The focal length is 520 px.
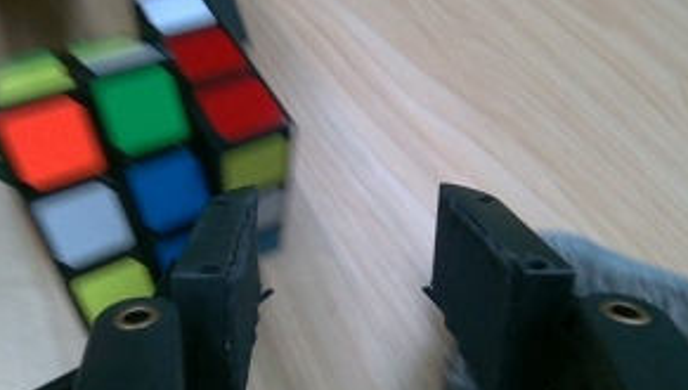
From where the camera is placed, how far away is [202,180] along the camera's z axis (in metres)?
0.127

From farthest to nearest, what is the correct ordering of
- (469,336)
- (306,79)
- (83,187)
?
(306,79) → (83,187) → (469,336)

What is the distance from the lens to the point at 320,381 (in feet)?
0.478

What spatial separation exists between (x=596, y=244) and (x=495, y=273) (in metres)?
0.120

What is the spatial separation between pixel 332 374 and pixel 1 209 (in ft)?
0.383

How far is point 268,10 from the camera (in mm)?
230

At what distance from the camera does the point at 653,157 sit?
0.217 metres

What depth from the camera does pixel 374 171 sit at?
0.623 ft

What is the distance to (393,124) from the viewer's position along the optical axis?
204 mm

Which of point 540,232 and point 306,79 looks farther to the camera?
point 306,79

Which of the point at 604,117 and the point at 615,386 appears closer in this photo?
the point at 615,386

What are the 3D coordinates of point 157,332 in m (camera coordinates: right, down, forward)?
(-0.023, 0.017, 0.062)

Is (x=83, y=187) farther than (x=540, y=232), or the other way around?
(x=540, y=232)

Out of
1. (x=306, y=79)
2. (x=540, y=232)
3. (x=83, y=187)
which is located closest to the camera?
(x=83, y=187)

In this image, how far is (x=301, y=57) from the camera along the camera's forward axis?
0.216m

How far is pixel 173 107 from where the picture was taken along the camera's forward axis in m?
0.121

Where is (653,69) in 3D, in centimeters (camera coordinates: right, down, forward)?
(14.3, -5.8, 24.9)

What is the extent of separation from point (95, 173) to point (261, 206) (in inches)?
1.61

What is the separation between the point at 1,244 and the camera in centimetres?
15.0

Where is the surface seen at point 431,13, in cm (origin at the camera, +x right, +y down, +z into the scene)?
(4.1, -8.7, 24.7)

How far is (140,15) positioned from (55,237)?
6.0cm

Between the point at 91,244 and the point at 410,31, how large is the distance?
17.3 cm
